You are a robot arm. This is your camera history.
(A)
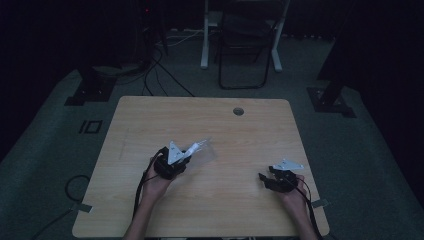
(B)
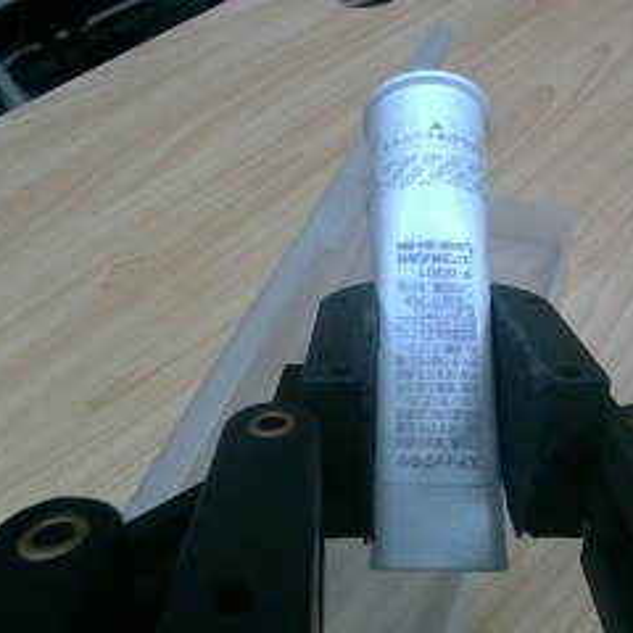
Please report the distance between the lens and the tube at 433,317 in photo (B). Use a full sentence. From where the picture was taken, the tube at 433,317 in photo (B) is about 9.8 cm away.
